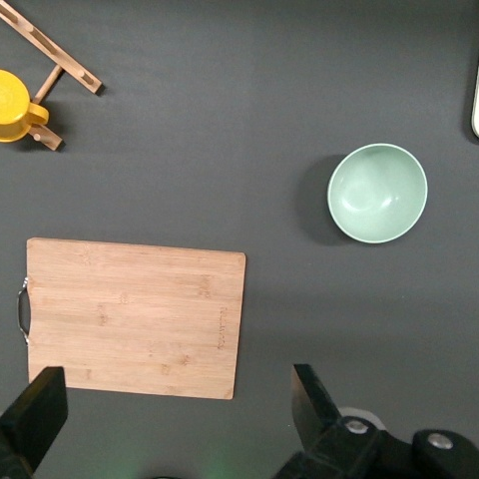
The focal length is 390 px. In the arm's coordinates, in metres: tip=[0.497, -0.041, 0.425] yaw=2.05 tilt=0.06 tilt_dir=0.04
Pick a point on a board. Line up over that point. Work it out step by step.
Board: at (133, 317)
Where the gripper would land: (205, 244)
Offset right in the image: about -0.113 m
Offset up in the image: about -0.111 m
Image right, in the arm's axes = (cos(yaw), sin(yaw)) = (cos(2.05), sin(2.05)) = (-0.461, 0.887)
Image up, in the arm's axes = (-sin(yaw), cos(yaw)) = (-0.887, -0.461)
Move = offset right * image right + offset up * image up = -0.113 * (-0.461, 0.887) + (-0.111) * (-0.887, -0.461) = (0.151, -0.049) m
Target = tip + move = (0.497, -0.041) + (0.151, -0.049) = (0.648, -0.090) m
Length of the move = sqrt(0.151^2 + (-0.049)^2) = 0.159 m
Lined up before moving (within 0.02 m)? 0.159 >= 0.02, so no
